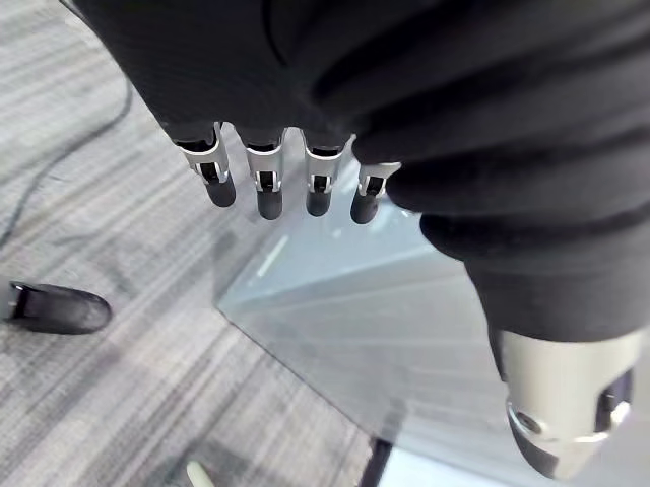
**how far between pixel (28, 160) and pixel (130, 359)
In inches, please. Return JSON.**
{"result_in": 14.3}

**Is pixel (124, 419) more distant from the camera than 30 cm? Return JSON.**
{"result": true}

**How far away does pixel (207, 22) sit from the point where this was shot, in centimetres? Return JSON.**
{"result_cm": 4.5}

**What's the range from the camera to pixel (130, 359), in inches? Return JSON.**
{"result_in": 20.3}

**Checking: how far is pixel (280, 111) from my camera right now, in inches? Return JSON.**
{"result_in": 2.5}

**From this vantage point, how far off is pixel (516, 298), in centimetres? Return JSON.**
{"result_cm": 9.3}

